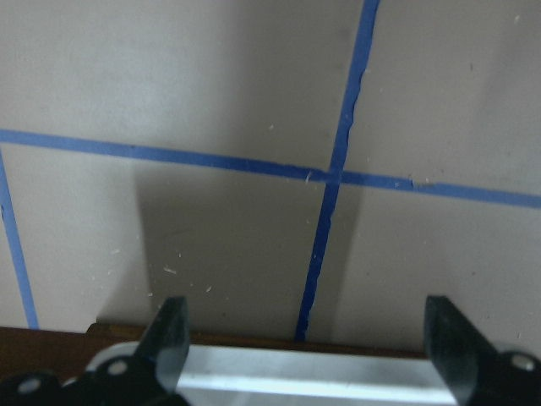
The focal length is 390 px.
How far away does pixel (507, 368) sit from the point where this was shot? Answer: 3.7 inches.
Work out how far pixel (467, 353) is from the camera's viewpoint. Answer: 4.1 inches.
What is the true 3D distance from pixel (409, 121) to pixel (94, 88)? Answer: 8.0 inches.
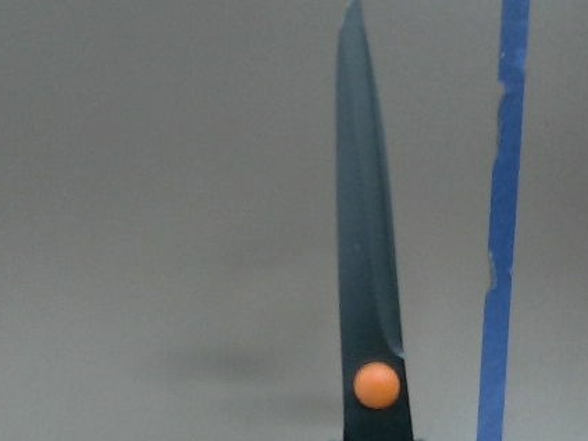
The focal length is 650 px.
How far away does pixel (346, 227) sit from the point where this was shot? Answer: 5.4 inches.
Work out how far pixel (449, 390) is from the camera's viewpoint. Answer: 9.8 inches.
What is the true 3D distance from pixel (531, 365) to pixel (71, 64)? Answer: 8.4 inches.
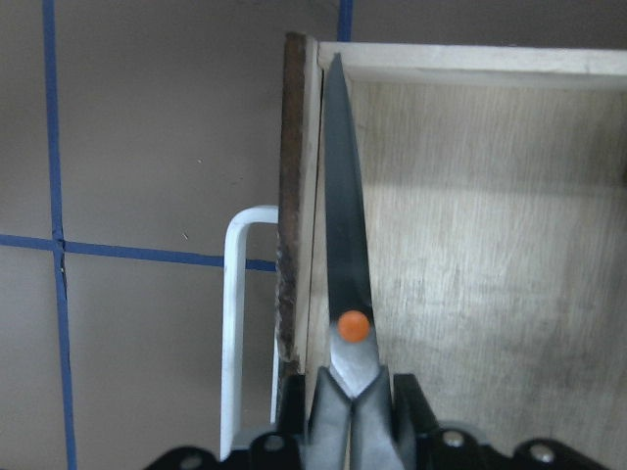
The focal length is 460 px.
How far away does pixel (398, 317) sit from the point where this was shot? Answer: 10.3 inches.
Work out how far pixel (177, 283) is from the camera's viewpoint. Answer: 15.8 inches.
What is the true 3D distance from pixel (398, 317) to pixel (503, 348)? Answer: 2.4 inches.
